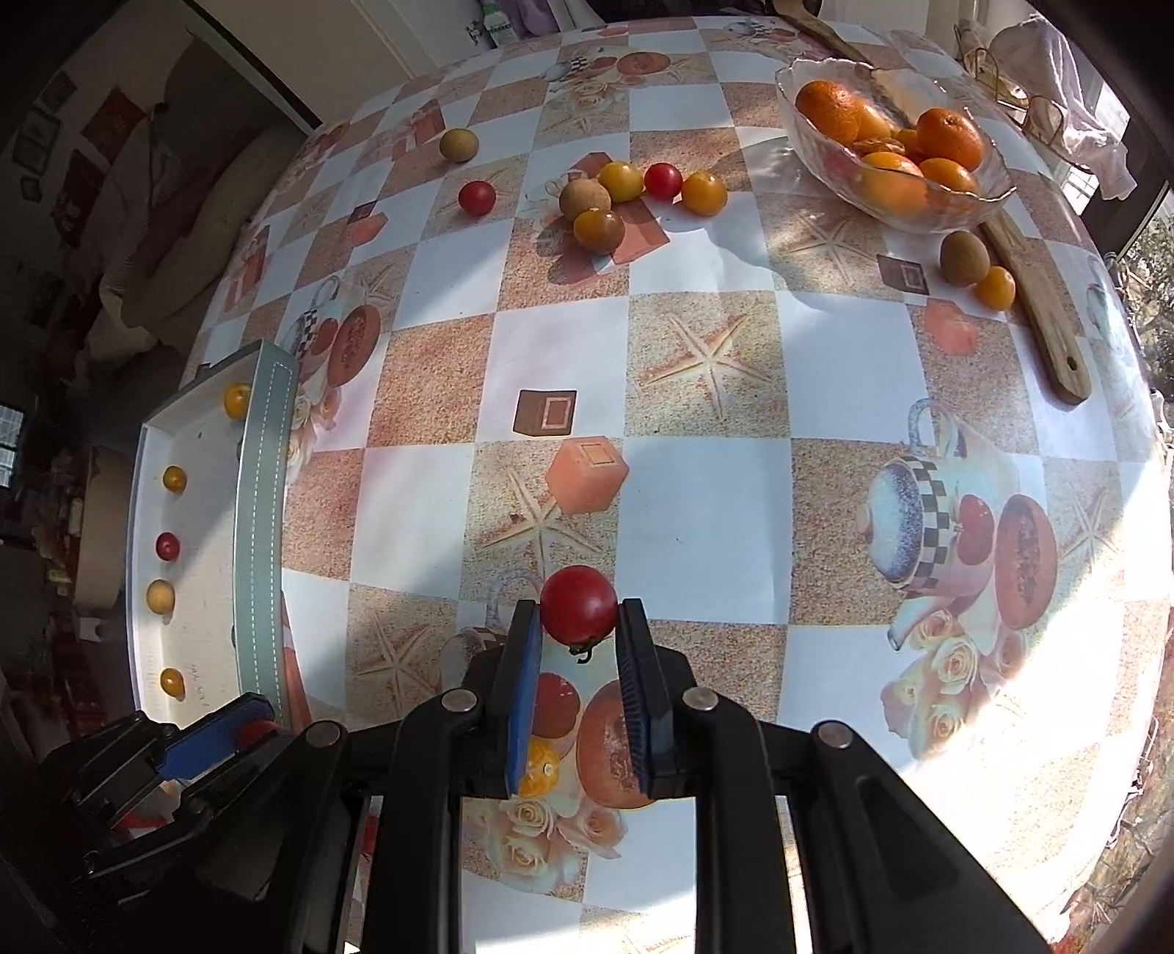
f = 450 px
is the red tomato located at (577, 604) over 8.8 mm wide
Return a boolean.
True
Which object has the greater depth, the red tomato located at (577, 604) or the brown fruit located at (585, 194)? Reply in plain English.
Of the red tomato located at (577, 604) and the brown fruit located at (585, 194), the more distant from the viewpoint is the brown fruit.
